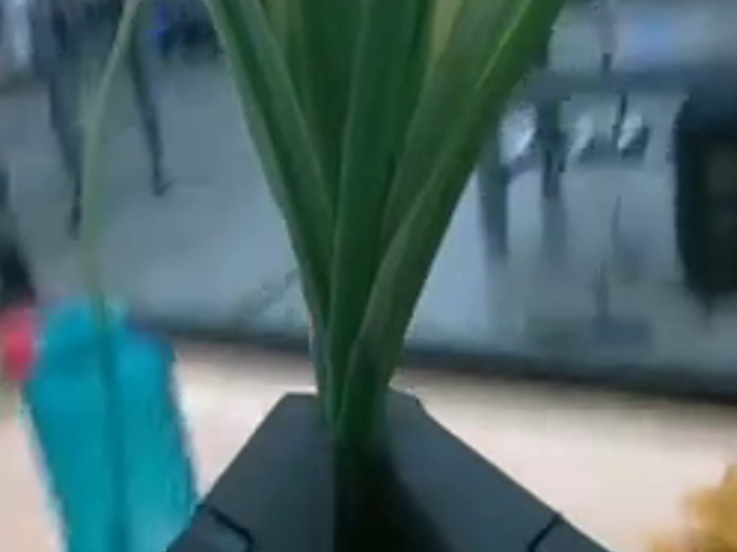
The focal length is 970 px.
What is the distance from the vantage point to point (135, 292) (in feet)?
10.004

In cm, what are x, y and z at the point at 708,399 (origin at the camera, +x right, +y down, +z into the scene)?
(16.1, 5.9, 48.1)

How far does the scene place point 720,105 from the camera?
2.477 metres

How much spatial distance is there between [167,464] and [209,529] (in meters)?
0.278

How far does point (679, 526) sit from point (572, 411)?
98mm

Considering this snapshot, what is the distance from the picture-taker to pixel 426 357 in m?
0.539

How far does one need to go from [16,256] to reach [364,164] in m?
0.723

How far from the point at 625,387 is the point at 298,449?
433 mm

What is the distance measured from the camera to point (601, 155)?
334.1 cm

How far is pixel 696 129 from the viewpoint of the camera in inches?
98.86

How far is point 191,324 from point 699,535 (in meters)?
0.347

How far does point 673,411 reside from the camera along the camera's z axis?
474mm

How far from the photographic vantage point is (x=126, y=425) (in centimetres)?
32.4

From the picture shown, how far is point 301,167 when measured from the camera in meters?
0.094

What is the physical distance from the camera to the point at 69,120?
3694 millimetres

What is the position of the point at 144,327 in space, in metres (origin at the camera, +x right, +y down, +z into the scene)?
(-0.150, 0.034, 0.626)

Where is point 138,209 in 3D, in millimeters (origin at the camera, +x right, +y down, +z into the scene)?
(-960, -276, 3893)
